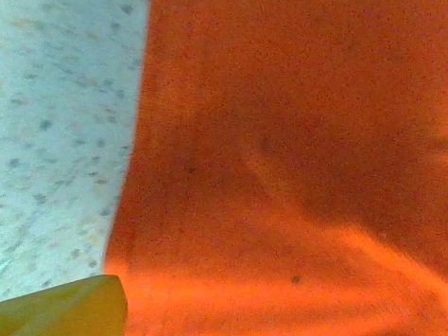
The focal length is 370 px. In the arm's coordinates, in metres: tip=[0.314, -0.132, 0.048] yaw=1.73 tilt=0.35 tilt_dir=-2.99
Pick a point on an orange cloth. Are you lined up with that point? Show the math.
Orange cloth: at (358, 138)
Going straight down, the gripper lands at: (285, 249)
Offset right in the image ≈ 0.024 m
Offset up in the image ≈ 0.038 m
Image right, in the arm's axes = (cos(yaw), sin(yaw)) = (cos(1.73), sin(1.73)) = (-0.159, 0.987)
Image up, in the arm's axes = (-sin(yaw), cos(yaw)) = (-0.987, -0.159)
Move = offset right · image right + offset up · image up = 0.024 · (-0.159, 0.987) + 0.038 · (-0.987, -0.159) = (-0.041, 0.018) m
New position = tip + move = (0.314, -0.132) + (-0.041, 0.018) = (0.273, -0.114) m
Distance to move = √((-0.041)² + 0.018²) = 0.045 m
Lined up (within 0.02 m)? 0.045 ≥ 0.02, so no
